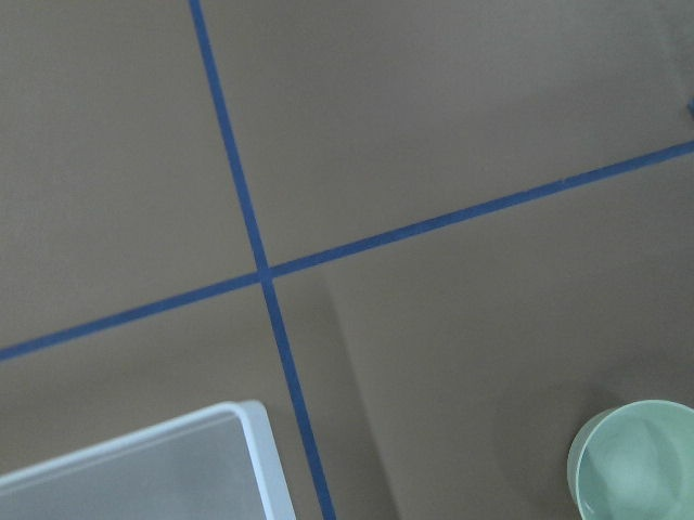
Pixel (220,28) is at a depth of 45.4 cm.
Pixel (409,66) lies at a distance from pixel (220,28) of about 17.3 cm.
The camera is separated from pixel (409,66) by 44.6 cm.
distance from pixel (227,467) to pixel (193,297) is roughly 13.9 cm
